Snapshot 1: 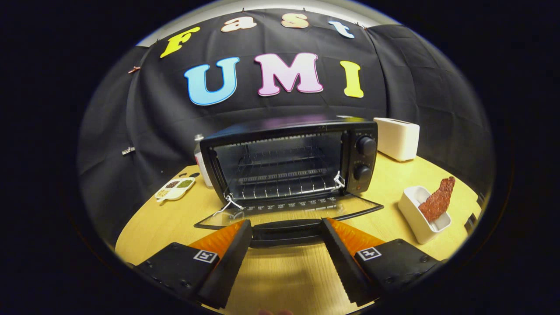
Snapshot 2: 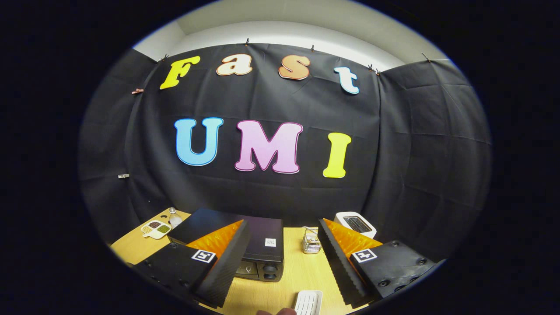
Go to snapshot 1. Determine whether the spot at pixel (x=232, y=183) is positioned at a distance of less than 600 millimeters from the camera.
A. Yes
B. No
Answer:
A
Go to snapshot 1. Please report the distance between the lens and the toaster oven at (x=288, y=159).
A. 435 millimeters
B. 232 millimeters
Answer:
A
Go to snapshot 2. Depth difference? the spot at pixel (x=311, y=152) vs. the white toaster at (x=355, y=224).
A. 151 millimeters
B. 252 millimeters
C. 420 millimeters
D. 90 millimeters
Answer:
C
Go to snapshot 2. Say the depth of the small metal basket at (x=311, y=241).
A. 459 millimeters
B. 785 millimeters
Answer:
A
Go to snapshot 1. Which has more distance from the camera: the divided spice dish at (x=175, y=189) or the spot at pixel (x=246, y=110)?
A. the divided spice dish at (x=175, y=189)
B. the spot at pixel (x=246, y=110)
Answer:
B
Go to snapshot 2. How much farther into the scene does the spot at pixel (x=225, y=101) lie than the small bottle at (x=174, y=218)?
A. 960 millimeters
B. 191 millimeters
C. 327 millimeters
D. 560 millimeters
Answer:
C
